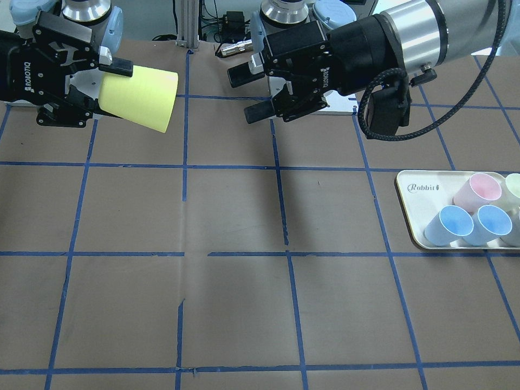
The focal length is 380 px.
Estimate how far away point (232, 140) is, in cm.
102.8
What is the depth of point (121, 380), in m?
0.718
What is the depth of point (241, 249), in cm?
86.0
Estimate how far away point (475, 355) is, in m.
0.770
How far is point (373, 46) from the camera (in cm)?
39.0
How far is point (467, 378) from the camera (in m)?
0.749
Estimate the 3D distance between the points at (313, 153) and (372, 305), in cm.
40.9
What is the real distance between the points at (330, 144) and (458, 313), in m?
0.496
